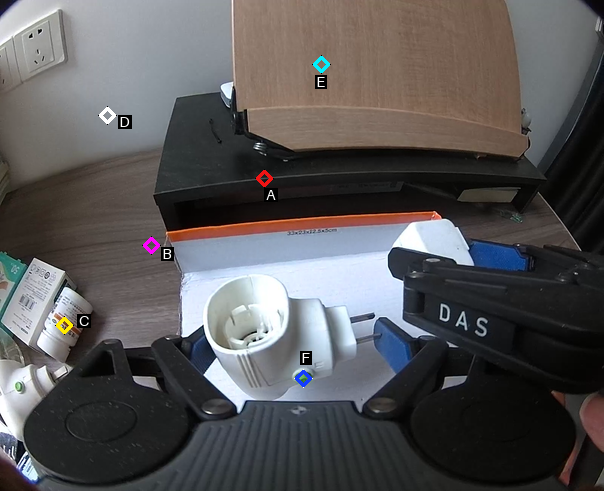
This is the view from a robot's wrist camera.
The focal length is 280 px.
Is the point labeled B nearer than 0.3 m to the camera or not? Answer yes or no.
Yes.

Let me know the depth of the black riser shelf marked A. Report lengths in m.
Maybe 0.197 m.

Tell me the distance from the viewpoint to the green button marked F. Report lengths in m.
Depth: 0.116 m.

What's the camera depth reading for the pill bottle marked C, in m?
It's roughly 0.157 m from the lens.

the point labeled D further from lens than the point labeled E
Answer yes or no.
Yes.

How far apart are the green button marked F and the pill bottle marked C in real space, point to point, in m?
Looks like 0.189 m.

